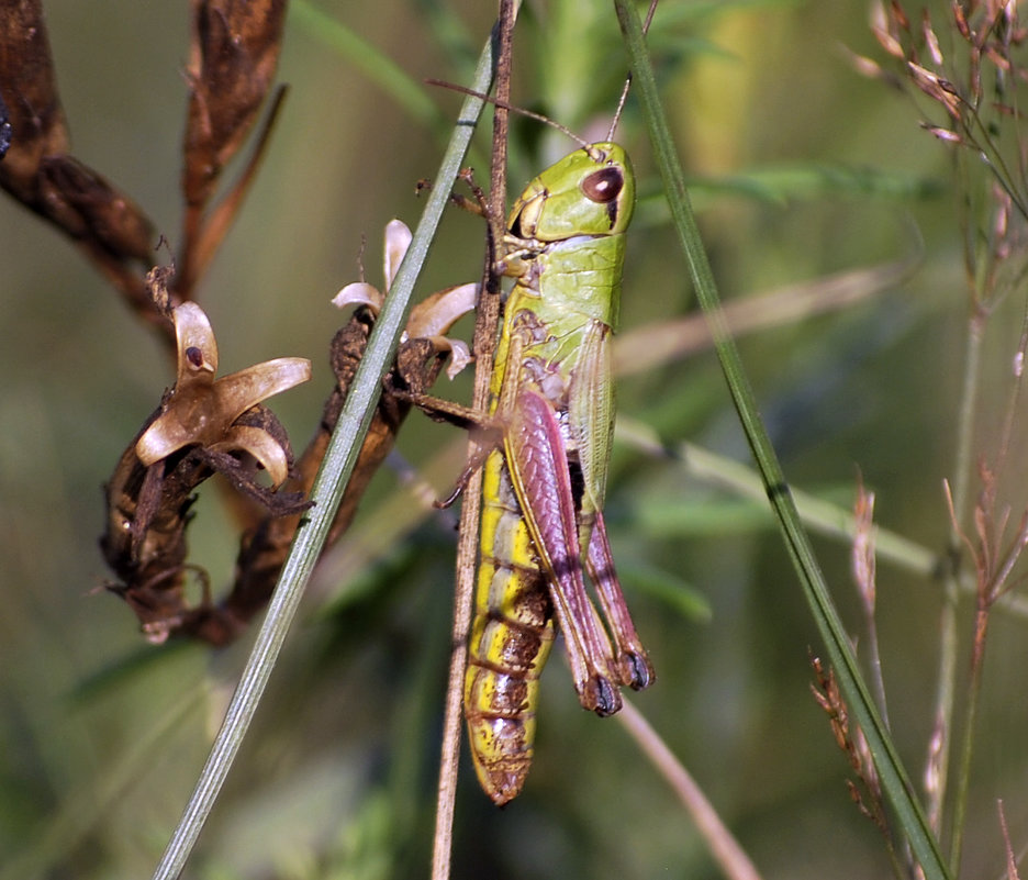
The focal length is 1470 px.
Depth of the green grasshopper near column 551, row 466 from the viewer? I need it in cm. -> 4.8 cm
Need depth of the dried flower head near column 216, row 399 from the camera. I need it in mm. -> 38 mm
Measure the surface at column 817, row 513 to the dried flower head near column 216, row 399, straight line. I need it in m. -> 0.024 m
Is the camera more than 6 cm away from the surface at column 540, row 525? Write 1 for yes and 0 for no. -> 0
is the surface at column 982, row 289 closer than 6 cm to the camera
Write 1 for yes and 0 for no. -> 1
